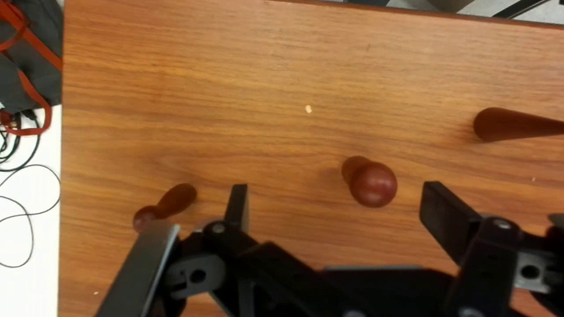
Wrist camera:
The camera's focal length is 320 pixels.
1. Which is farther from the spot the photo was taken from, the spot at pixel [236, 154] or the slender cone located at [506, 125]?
the spot at pixel [236, 154]
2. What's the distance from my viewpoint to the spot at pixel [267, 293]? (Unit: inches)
~3.3 in
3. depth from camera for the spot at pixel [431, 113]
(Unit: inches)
~9.3 in
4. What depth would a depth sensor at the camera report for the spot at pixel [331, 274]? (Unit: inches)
~3.7 in
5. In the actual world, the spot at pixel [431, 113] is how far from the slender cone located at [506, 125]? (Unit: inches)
~1.9 in
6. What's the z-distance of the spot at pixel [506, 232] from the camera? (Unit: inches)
~4.4 in
